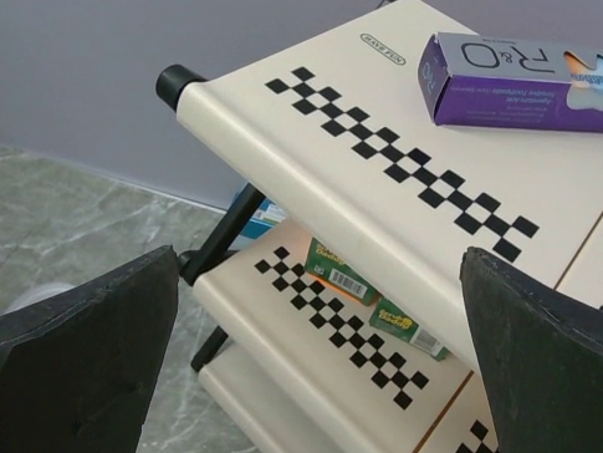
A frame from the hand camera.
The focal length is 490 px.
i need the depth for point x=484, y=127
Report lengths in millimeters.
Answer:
312
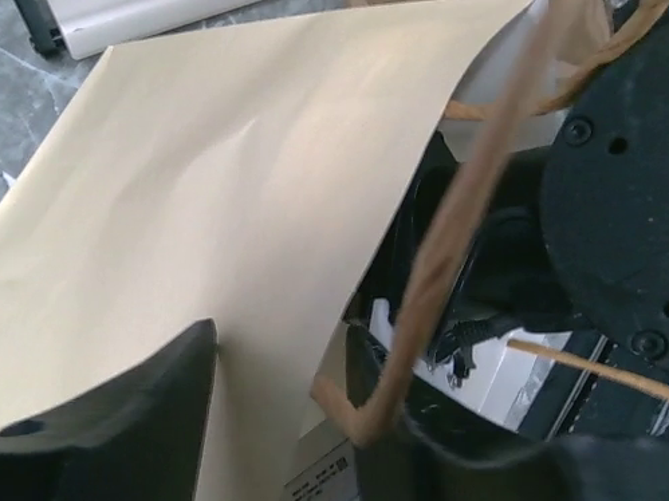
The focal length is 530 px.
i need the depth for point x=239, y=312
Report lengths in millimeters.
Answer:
154
